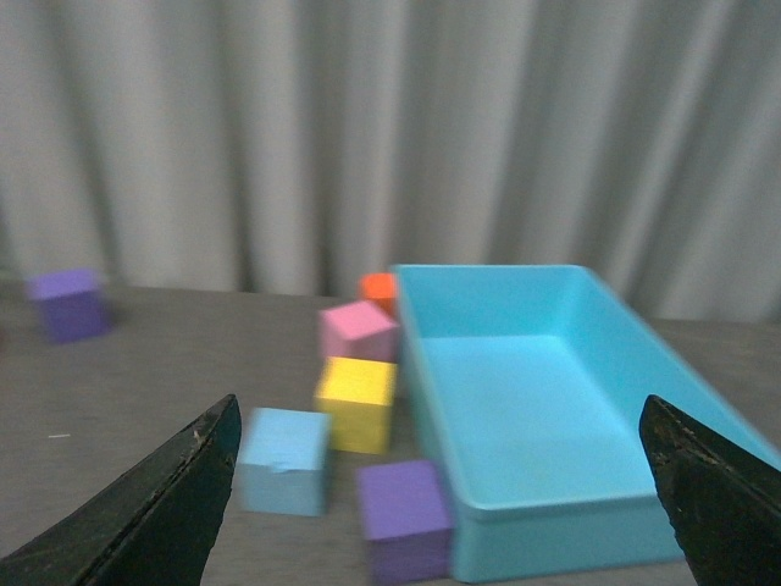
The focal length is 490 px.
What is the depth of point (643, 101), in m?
0.610
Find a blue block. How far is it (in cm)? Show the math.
Pixel: (281, 466)
Edges: (278, 512), (286, 411)
Span in pixels = √((286 - 278)² + (512 - 411)²) = 101 px
Physical span ≈ 7.8 cm
Distance = focal length × physical span / span in pixels = 490 × 7.8 / 101 = 37.8 cm
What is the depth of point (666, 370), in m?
0.438
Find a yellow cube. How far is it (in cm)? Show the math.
Pixel: (354, 391)
Edges: (348, 451), (357, 359)
Span in pixels = √((357 - 348)² + (451 - 359)²) = 92 px
Physical span ≈ 8.4 cm
Distance = focal length × physical span / span in pixels = 490 × 8.4 / 92 = 44.7 cm
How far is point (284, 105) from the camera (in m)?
0.552
